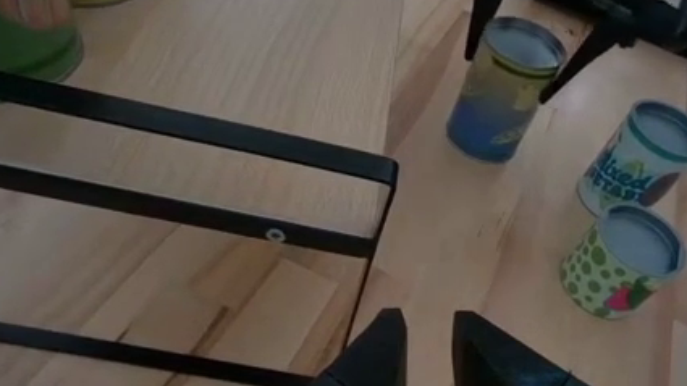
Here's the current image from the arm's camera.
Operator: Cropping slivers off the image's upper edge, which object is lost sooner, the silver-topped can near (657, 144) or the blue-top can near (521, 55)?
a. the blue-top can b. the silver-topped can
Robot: a.
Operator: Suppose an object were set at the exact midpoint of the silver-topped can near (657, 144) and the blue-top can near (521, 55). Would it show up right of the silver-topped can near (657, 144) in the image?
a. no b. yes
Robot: a.
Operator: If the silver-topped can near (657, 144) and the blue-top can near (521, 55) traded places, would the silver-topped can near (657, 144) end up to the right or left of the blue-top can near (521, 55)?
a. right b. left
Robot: b.
